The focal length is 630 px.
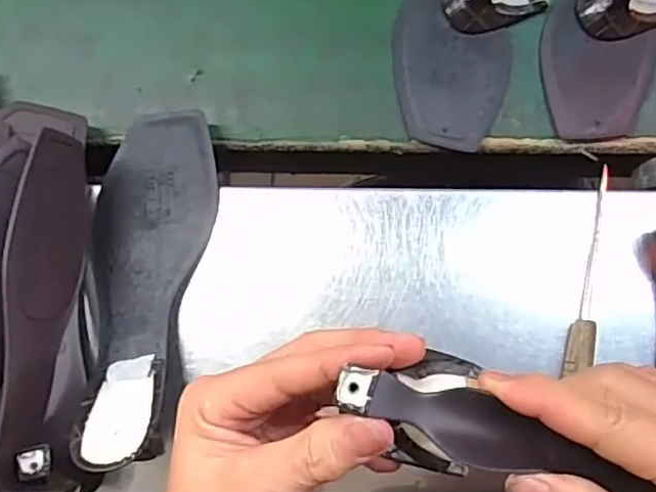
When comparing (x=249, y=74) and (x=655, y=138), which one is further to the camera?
(x=249, y=74)

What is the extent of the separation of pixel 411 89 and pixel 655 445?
298 millimetres

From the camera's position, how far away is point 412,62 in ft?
1.447

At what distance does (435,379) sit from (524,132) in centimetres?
23.4

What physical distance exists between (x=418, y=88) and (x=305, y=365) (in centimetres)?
25.8

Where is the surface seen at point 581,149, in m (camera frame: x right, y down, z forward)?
(0.174, -0.065, 0.415)

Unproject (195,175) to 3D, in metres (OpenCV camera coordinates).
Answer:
(-0.083, -0.045, 0.433)

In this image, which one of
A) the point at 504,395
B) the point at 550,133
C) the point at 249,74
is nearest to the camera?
the point at 504,395

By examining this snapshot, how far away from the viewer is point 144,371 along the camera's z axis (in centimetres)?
39.1

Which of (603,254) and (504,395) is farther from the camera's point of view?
(603,254)

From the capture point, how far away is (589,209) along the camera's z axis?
38.9cm

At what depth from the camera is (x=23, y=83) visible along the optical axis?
1.611 feet

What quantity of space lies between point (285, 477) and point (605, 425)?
0.117 meters

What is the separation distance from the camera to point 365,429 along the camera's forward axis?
22.4cm

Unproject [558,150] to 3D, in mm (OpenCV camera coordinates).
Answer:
(158, -64, 418)

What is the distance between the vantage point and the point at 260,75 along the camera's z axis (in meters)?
0.462

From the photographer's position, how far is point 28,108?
1.490 feet

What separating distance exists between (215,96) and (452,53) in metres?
0.169

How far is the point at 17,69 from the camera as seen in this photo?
0.493m

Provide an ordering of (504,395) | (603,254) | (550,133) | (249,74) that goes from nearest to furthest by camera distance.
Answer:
(504,395)
(603,254)
(550,133)
(249,74)

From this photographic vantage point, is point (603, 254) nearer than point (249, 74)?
Yes

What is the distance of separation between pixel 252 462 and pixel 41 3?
1.320ft

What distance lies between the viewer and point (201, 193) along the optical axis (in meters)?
0.429
